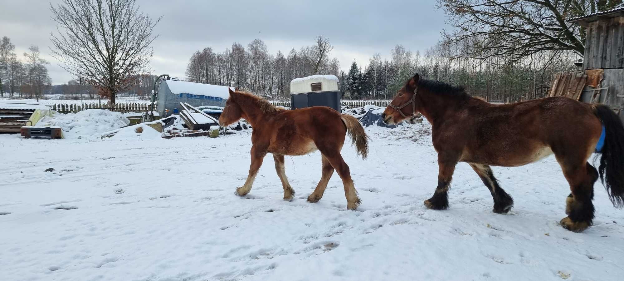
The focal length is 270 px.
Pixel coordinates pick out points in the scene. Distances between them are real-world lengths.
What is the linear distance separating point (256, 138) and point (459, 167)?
5.52 metres

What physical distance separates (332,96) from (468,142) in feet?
48.6

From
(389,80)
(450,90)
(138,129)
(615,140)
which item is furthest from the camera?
(389,80)

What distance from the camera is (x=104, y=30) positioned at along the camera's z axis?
2242 centimetres

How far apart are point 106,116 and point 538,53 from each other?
3325 centimetres

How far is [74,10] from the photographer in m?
21.5

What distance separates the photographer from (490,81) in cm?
4381

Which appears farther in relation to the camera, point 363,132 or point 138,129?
point 138,129

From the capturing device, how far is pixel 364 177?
21.1 feet

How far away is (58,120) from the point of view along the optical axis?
50.9 feet

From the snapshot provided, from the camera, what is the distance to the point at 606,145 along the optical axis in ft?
10.4

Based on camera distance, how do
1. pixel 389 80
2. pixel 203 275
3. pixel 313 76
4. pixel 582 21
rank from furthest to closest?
pixel 389 80, pixel 313 76, pixel 582 21, pixel 203 275

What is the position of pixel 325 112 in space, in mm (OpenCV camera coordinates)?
(217, -462, 4492)

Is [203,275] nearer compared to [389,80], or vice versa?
[203,275]

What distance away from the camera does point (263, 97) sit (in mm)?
5961

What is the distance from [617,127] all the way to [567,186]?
2.87m

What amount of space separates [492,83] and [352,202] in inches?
2112

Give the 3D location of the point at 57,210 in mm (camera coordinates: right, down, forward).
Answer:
(-3863, 1065, 4176)

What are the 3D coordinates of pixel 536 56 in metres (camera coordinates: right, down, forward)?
(19.04, -7.07, 23.27)

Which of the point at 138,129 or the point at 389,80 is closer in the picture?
the point at 138,129

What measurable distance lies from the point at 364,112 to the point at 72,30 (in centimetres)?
2361

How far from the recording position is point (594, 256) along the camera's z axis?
271 centimetres

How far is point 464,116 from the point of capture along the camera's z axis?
4.00m
